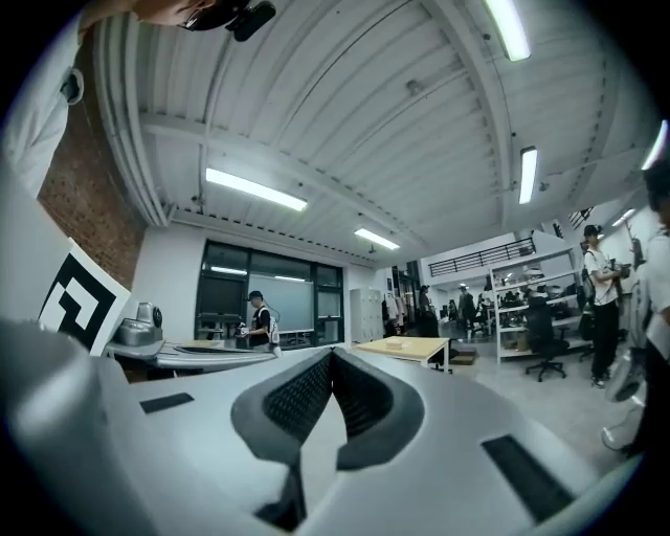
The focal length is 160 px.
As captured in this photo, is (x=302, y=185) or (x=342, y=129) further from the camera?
(x=302, y=185)

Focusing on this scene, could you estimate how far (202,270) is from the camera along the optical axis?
2525 mm

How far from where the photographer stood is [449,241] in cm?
341.2

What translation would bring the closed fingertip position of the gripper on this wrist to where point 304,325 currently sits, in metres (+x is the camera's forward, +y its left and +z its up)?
(3.580, 0.710, -1.258)

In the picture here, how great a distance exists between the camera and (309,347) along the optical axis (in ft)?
12.028

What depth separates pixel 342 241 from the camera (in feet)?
12.291

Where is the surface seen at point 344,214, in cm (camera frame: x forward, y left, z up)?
(266.0, -19.1, 98.1)

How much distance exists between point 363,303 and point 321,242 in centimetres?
185.3

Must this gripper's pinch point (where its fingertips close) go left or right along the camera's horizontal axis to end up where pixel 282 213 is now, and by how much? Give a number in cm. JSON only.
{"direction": "left", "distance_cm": 88.2}

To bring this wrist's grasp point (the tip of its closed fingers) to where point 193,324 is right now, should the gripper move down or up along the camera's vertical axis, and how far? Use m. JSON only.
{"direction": "down", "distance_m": 0.839}

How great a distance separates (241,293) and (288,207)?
6.389 ft

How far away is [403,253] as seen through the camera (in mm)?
4384

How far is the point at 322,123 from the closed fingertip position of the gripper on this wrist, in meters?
1.790

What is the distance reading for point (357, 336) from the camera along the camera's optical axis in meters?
3.835

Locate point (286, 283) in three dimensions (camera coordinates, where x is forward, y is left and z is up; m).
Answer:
(3.630, 1.114, -0.293)

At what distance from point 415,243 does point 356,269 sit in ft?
6.166

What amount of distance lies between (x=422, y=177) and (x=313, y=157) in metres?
1.412

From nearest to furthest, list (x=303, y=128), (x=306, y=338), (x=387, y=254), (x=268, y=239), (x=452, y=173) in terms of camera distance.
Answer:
(x=303, y=128), (x=452, y=173), (x=268, y=239), (x=306, y=338), (x=387, y=254)

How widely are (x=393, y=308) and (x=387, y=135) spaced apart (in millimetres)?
4615

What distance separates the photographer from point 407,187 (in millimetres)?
1993

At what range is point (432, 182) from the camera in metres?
1.832

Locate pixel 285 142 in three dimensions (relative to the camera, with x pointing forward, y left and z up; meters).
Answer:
(1.354, 0.505, 1.330)

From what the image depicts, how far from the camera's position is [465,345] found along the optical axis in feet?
9.220

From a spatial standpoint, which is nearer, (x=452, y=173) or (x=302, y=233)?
(x=452, y=173)

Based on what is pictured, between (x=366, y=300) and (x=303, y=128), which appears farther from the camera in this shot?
(x=366, y=300)

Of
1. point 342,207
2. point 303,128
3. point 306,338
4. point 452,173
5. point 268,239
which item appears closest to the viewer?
point 303,128

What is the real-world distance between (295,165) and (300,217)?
3.916ft
